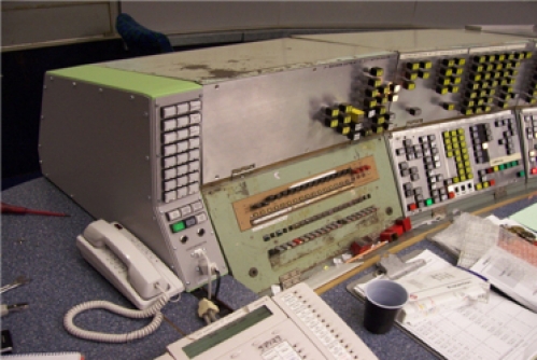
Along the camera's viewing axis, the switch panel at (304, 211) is 1.290 m out.
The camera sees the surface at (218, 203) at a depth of 1.185 m.
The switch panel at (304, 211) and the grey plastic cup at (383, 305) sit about 0.277 m from each other.
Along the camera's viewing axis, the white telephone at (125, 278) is 1.097 m out.
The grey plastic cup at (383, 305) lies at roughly 1.085 m from the camera.
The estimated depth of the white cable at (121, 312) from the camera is 1.071 m.
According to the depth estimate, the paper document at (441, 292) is 1.169 m from the camera.
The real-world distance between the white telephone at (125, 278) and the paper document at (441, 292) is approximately 0.547 m.
